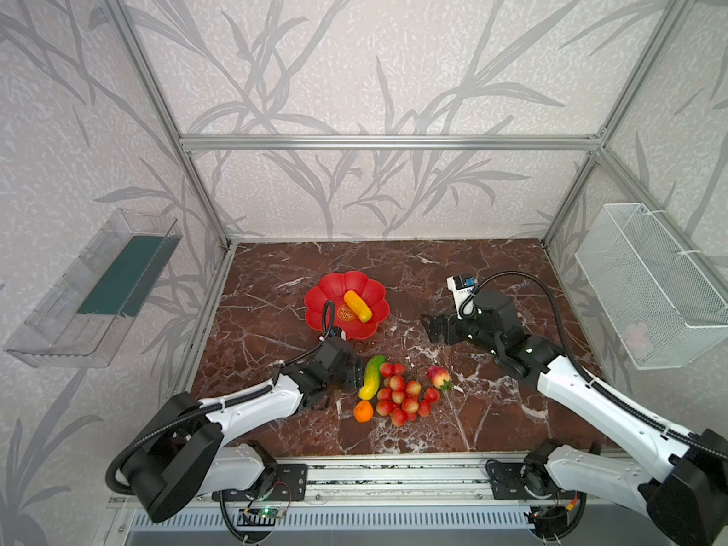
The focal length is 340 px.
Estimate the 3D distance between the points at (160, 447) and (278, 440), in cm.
41.3
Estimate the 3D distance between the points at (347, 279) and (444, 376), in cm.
42.0
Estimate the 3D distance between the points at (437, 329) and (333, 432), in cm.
37.4
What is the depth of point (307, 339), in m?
0.985
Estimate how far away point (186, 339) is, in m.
1.040
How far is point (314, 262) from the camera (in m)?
1.182
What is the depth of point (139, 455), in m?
0.436
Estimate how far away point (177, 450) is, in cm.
45.6
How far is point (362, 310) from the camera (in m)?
1.003
